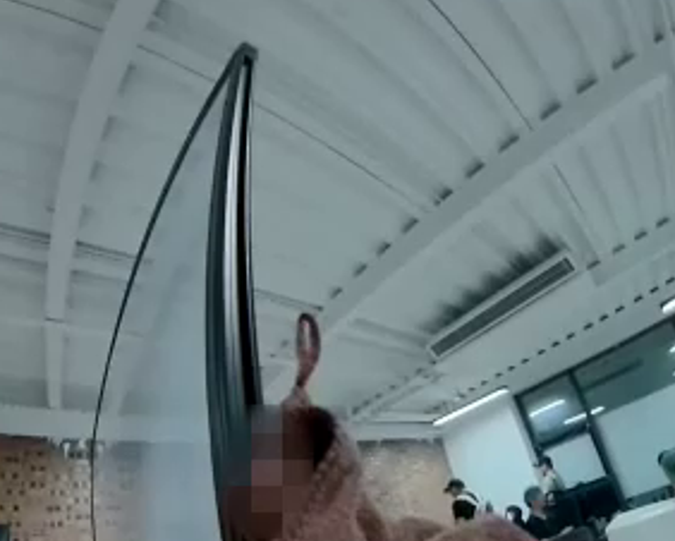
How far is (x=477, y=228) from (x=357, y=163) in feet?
3.131

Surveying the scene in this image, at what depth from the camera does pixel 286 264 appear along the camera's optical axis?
7.540 ft

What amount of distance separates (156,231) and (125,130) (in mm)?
1388

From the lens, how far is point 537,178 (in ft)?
6.641

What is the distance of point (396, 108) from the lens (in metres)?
1.645

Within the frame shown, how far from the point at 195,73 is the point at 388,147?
896 millimetres

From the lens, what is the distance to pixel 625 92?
1398mm

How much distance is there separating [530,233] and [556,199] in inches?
12.70

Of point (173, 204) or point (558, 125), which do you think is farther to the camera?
point (558, 125)

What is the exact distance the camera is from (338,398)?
4009mm

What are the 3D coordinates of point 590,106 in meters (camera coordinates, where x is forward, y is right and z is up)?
(1.527, 1.160, 0.887)

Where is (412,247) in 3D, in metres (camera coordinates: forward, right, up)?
(2.160, 0.438, 0.144)

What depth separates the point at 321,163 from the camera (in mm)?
1817

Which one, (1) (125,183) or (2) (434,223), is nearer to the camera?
(1) (125,183)

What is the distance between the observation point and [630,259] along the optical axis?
259.0cm

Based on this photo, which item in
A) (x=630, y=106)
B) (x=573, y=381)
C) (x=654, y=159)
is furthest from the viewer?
(x=573, y=381)

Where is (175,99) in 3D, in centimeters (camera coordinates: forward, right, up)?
(145.5, -64.5, 69.5)

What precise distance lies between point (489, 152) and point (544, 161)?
0.300 meters

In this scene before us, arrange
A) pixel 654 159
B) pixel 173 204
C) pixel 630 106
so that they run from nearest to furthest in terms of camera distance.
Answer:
pixel 173 204 < pixel 630 106 < pixel 654 159

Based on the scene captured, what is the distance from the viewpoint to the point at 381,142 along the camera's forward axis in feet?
5.790

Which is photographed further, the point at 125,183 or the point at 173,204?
the point at 125,183

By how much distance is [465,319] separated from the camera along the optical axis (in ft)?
9.003

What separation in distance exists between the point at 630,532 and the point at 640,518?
164mm
